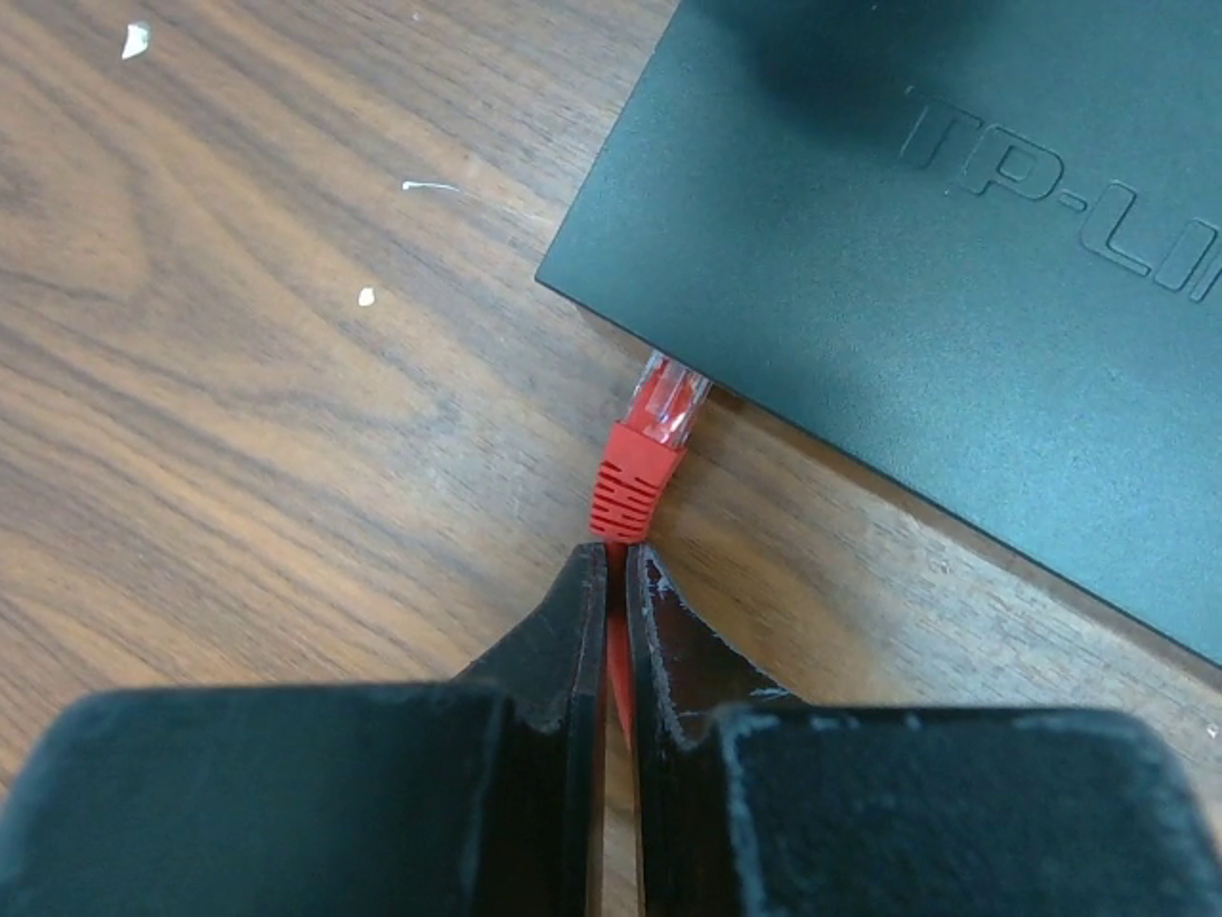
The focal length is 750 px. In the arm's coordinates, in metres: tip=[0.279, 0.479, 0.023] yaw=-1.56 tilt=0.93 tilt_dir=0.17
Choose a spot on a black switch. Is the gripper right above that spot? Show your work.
Black switch: at (917, 249)
Going straight down, the gripper lands at: (624, 558)
Offset right in the picture ≈ 0.055 m
Offset up in the picture ≈ 0.053 m
Picture right, in the arm's axes = (cos(yaw), sin(yaw)) = (cos(-1.56), sin(-1.56)) = (0.011, -1.000)
Picture up, in the arm's axes = (-sin(yaw), cos(yaw)) = (1.000, 0.011)
Move = offset right * picture right + offset up * picture up = 0.055 * (0.011, -1.000) + 0.053 * (1.000, 0.011) = (0.054, -0.054) m
Target = tip + move = (0.279, 0.479) + (0.054, -0.054) = (0.333, 0.425) m
Distance to move = sqrt(0.054^2 + (-0.054)^2) = 0.076 m
Lined up (within 0.02 m)? 0.076 >= 0.02, so no
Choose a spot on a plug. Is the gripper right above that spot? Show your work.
Plug: at (640, 459)
Going straight down, the gripper lands at: (624, 558)
Offset right in the picture ≈ 0.005 m
Offset up in the picture ≈ 0.020 m
Picture right, in the arm's axes = (cos(yaw), sin(yaw)) = (cos(-1.56), sin(-1.56)) = (0.011, -1.000)
Picture up, in the arm's axes = (-sin(yaw), cos(yaw)) = (1.000, 0.011)
Move = offset right * picture right + offset up * picture up = 0.005 * (0.011, -1.000) + 0.020 * (1.000, 0.011) = (0.020, -0.005) m
Target = tip + move = (0.279, 0.479) + (0.020, -0.005) = (0.299, 0.474) m
Distance to move = sqrt(0.020^2 + (-0.005)^2) = 0.021 m
Lined up (within 0.02 m)? 0.021 >= 0.02, so no
